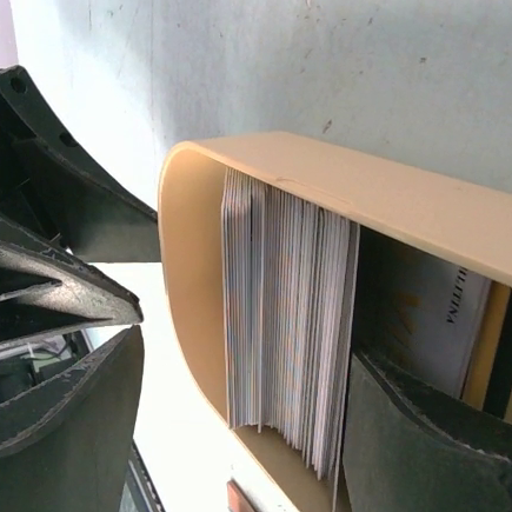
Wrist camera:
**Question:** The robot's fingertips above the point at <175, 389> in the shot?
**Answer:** Yes.

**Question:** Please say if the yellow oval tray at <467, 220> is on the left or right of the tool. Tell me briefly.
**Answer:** With the gripper as reference, the yellow oval tray at <467, 220> sits to the right.

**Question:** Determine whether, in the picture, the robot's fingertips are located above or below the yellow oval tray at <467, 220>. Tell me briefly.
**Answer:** In the picture, the robot's fingertips are below the yellow oval tray at <467, 220>.

